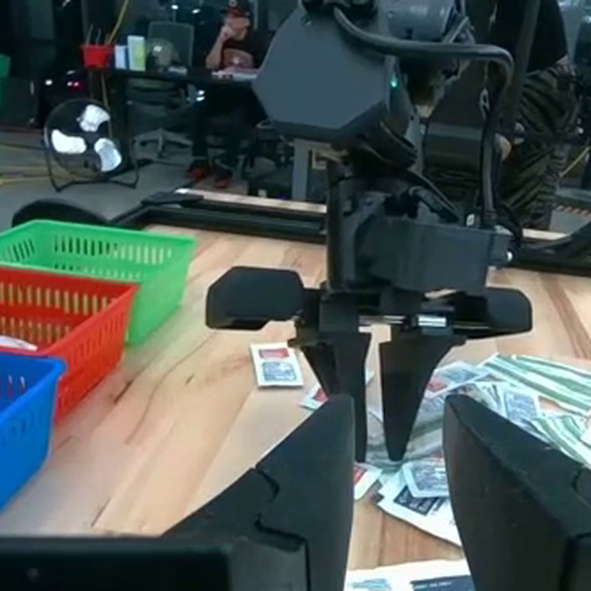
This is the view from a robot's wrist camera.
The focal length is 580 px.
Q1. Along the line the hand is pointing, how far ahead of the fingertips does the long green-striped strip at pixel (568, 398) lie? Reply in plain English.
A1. Around 0.276m to go.

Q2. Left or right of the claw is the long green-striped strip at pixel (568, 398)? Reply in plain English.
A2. It's right for the long green-striped strip at pixel (568, 398).

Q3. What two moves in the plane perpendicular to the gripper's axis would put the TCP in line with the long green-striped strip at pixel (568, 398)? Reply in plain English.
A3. In the gripper's frame, pointing the fingers straight at the long green-striped strip at pixel (568, 398) calls for a shift of 0.147m right and 0.136m down.

